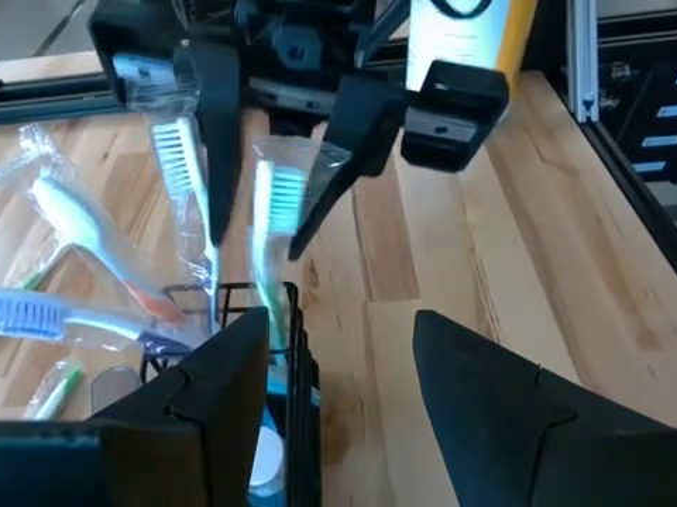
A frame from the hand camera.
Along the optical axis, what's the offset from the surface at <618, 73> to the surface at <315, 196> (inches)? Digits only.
-14.0
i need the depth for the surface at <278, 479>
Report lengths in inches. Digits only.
7.0
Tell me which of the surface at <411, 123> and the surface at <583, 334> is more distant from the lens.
surface at <583, 334>
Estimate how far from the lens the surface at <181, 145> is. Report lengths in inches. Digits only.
7.1
